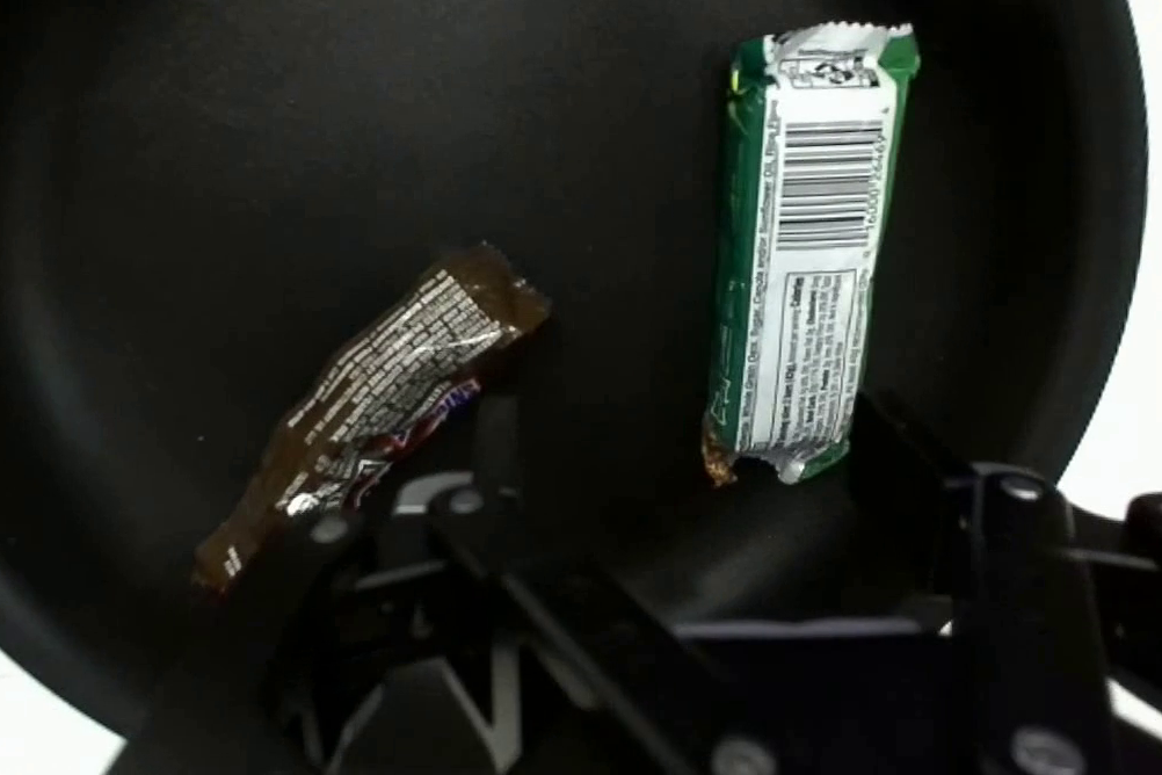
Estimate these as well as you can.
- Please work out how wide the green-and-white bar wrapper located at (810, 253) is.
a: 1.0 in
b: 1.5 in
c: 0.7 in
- b
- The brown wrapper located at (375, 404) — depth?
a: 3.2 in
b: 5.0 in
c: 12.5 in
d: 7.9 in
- d
